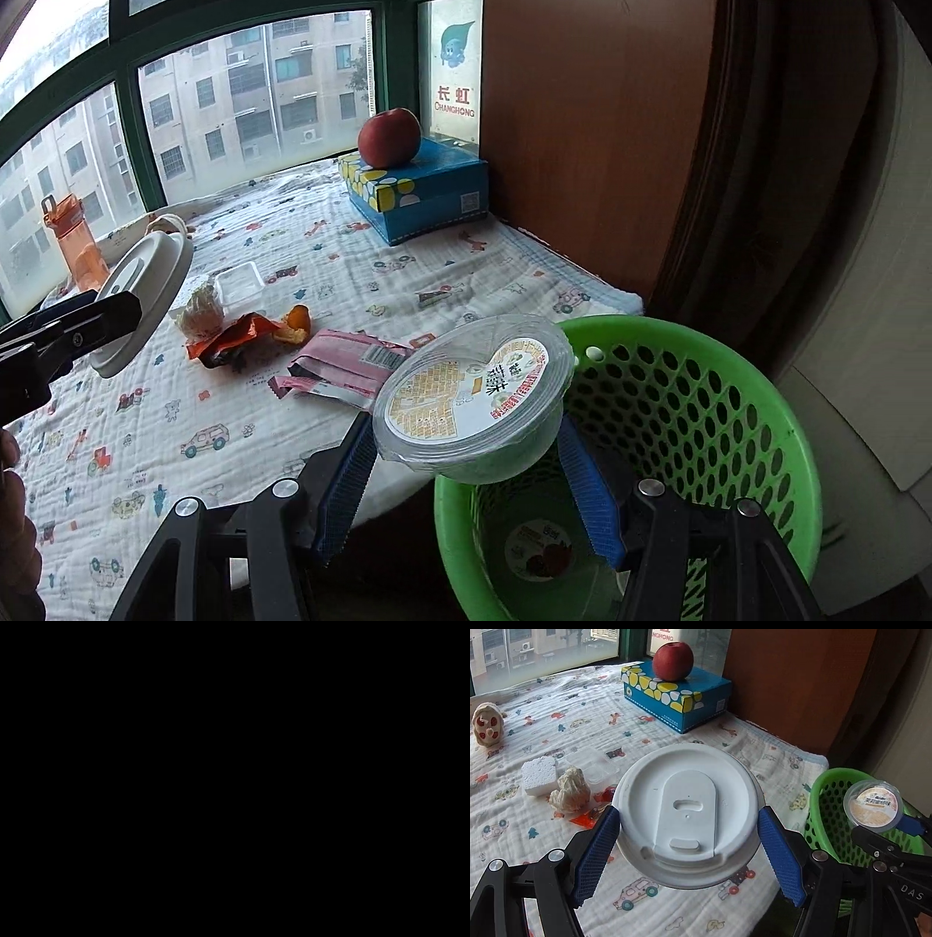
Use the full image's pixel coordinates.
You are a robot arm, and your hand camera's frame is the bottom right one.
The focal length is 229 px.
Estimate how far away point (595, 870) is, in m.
0.08
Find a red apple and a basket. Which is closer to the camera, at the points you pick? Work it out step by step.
Red apple: pixel (673, 657), depth ≈ 42.7 cm
Basket: pixel (828, 807), depth ≈ 38.0 cm
Depths: 38.0 < 42.7
Closer: basket
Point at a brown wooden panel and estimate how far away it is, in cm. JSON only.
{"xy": [816, 640], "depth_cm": 35.2}
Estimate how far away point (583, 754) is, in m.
0.38
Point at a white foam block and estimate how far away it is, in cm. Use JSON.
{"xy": [539, 776], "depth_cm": 29.1}
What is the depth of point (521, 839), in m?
0.23
